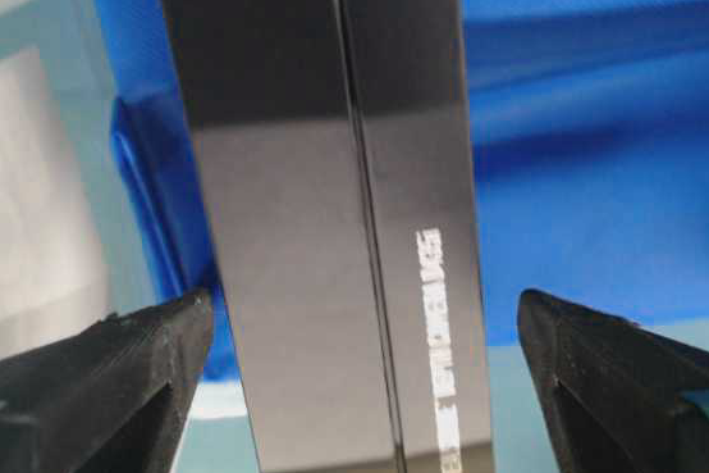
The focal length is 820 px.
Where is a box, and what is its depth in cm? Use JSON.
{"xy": [342, 299], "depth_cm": 16.8}
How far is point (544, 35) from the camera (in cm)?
24.7
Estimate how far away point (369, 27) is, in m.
0.15
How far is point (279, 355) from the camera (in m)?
0.17
